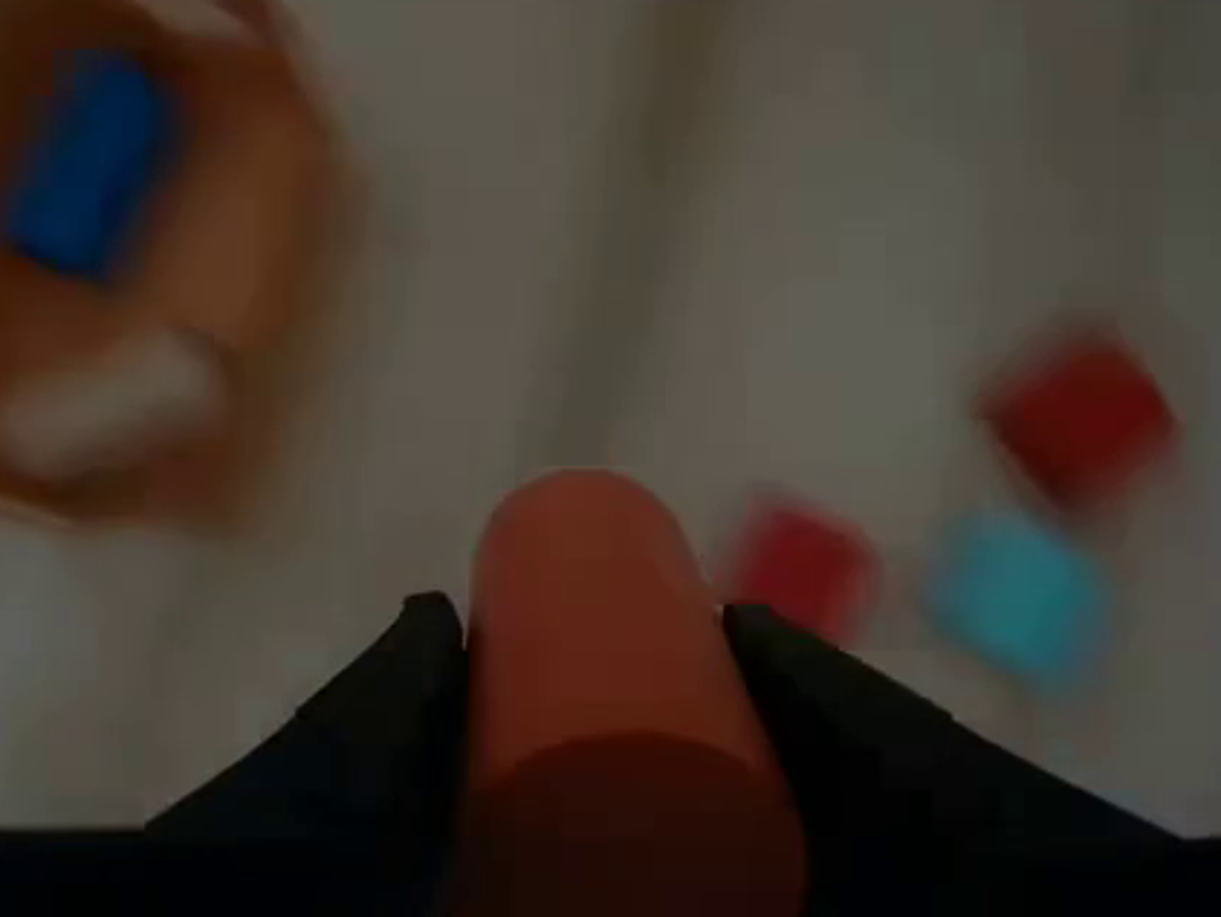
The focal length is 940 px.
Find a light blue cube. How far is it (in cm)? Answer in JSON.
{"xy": [1019, 588], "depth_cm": 22.8}
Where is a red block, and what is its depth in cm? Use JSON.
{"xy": [1077, 418], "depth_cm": 23.2}
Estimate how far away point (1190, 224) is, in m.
0.26
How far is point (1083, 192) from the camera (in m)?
0.26
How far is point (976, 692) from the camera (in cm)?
24.2
